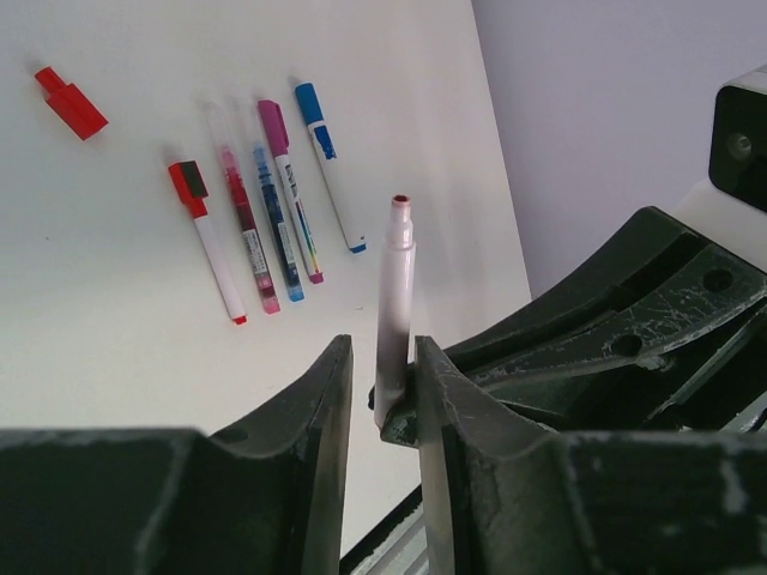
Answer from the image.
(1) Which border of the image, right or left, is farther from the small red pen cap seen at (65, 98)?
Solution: right
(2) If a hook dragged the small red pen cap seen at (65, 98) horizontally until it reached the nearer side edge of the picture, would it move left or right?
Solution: left
